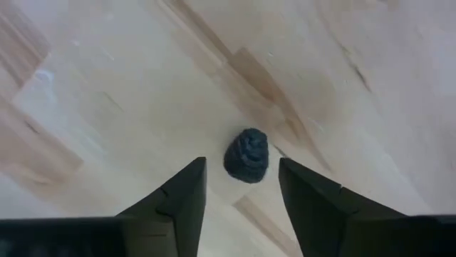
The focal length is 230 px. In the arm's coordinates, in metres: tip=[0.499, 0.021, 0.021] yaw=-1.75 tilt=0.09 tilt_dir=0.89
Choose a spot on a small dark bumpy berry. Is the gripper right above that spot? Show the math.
Small dark bumpy berry: pixel (246, 163)
Spot straight below the gripper: (248, 158)
Error right in the image: about -0.002 m
Error up in the image: about -0.002 m
Image right, in the arm's axes = (cos(yaw), sin(yaw)) = (cos(-1.75), sin(-1.75)) = (-0.178, -0.984)
Image up, in the arm's axes = (-sin(yaw), cos(yaw)) = (0.984, -0.178)
Move = error right * image right + error up * image up = -0.002 * (-0.178, -0.984) + (-0.002) * (0.984, -0.178) = (-0.002, 0.002) m
Goal = tip + move = (0.499, 0.021) + (-0.002, 0.002) = (0.497, 0.023) m
Distance to move = sqrt((-0.002)^2 + 0.002^2) = 0.003 m
Lined up (within 0.02 m)? 0.003 < 0.02, so yes
